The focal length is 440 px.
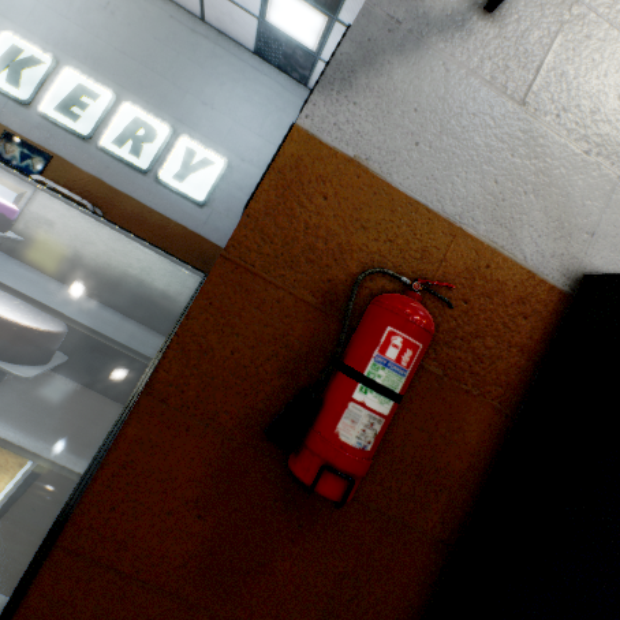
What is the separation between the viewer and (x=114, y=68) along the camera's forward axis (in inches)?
234

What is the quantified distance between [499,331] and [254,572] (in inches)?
40.5

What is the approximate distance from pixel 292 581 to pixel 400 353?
2.47 ft

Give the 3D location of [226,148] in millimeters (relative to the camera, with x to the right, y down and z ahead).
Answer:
(-1267, -2448, 6348)

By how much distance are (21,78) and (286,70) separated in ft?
12.3

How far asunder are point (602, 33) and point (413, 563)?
1.85 meters

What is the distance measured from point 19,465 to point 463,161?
1.95m

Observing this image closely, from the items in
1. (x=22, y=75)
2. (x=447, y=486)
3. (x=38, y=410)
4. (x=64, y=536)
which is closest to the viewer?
(x=64, y=536)

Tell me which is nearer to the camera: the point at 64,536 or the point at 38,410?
the point at 64,536

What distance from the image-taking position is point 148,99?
6076 millimetres

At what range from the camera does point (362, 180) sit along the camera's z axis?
1.31m

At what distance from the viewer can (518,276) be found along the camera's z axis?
4.69ft

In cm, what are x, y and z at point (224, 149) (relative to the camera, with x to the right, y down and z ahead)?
(-129, -243, 635)

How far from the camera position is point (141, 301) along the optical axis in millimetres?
2071

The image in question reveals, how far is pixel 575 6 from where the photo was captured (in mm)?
1417

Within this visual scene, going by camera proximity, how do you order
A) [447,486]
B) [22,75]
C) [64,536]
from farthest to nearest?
[22,75] → [447,486] → [64,536]

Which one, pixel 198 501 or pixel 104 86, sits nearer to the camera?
pixel 198 501

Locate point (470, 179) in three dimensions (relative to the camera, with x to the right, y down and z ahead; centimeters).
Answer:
(51, -42, 138)

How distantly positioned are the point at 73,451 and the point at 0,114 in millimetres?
6334

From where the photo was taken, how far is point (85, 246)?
2004mm

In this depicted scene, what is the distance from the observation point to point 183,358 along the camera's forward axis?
1.23 meters

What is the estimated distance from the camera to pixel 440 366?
139cm

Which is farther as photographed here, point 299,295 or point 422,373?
point 422,373
